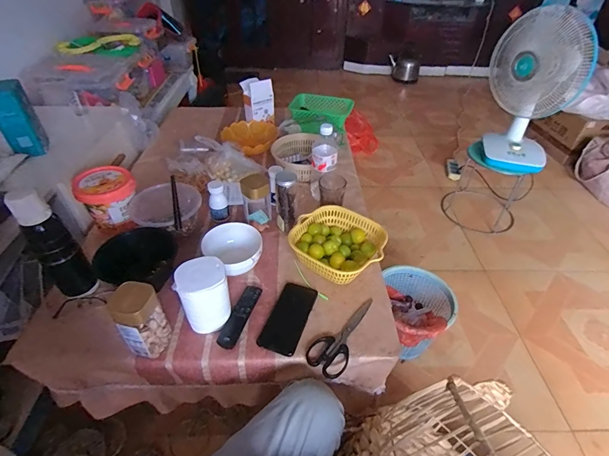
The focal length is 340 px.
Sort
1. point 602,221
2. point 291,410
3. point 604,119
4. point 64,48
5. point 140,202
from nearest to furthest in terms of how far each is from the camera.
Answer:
point 291,410
point 140,202
point 64,48
point 602,221
point 604,119

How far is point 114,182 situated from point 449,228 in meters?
1.340

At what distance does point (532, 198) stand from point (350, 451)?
65.41 inches

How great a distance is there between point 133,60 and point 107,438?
132.7 cm

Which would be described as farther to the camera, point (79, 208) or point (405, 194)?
point (405, 194)

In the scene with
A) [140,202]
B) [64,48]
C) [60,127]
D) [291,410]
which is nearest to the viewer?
[291,410]

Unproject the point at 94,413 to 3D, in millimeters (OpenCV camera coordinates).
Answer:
(-432, 382, 706)

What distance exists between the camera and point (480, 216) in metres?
1.556

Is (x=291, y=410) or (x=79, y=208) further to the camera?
(x=79, y=208)

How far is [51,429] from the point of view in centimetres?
87.8

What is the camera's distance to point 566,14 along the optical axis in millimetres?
1106

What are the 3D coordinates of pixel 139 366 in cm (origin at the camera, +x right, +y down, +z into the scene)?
(-30.7, 25.8, 63.7)

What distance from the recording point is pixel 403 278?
110.3 cm

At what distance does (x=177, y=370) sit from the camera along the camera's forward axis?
638 mm

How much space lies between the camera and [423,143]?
213.7 centimetres

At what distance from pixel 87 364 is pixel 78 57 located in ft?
4.039

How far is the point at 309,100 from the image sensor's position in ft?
4.686

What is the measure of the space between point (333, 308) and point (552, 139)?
1974mm

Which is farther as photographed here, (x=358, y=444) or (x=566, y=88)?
(x=566, y=88)

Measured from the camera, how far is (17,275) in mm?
777

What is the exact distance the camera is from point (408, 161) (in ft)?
6.350

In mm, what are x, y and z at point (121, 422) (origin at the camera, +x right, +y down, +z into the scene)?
(-472, 503, 883)

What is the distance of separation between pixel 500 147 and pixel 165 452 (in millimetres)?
1560
